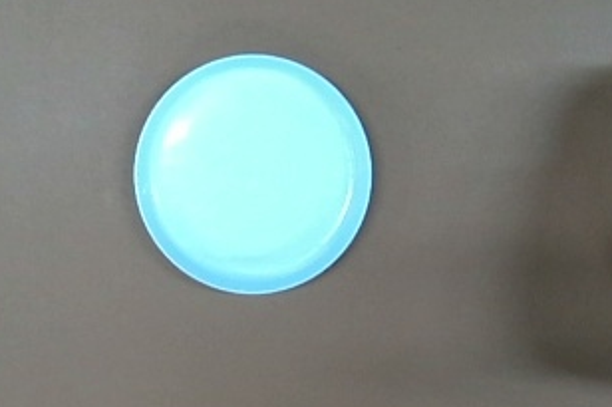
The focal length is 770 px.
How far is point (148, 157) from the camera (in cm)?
61.0
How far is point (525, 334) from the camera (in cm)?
64.5
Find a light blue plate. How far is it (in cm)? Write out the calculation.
Pixel: (251, 155)
Edge pixels: (252, 54), (252, 292)
Size in pixels = 292 − 54 = 238 px
Actual size ≈ 18.6 cm
Distance from the camera = focal length × actual size ÷ size in pixels = 770 × 18.6 ÷ 238 = 60.2 cm
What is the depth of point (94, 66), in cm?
60.7
